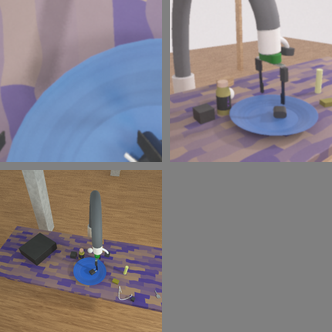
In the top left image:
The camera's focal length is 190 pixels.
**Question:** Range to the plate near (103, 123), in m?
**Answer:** roughly 0.153m

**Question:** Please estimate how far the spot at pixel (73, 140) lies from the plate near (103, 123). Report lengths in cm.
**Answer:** roughly 2.8cm

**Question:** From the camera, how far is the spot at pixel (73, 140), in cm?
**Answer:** roughly 15.0cm

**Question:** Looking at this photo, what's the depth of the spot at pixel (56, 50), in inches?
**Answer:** roughly 5.9in

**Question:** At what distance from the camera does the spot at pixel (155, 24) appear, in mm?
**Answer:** roughly 152mm

